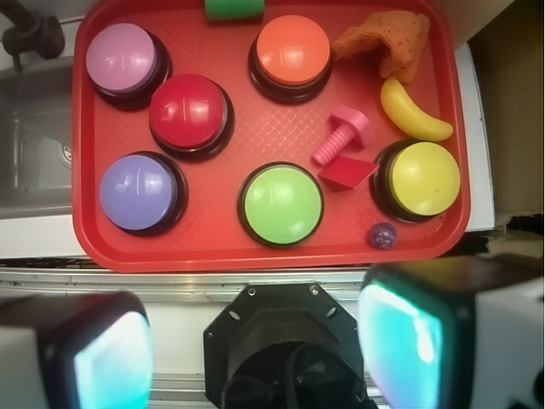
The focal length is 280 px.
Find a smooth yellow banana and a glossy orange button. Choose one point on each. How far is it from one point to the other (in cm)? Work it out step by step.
Smooth yellow banana: at (413, 111), depth ≈ 27.6 cm
Glossy orange button: at (292, 55), depth ≈ 26.2 cm
Gap in the image plane ≈ 13.3 cm
Depth gap = 27.6 − 26.2 = 1.4 cm
Straight-line distance = √(gap in the image plane² + depth gap²) = √(13.3² + 1.4²) = 13.4 cm
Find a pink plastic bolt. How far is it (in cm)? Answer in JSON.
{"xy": [341, 135], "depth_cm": 27.2}
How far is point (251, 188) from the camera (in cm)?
26.1
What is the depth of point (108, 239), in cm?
28.5
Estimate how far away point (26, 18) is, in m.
0.250
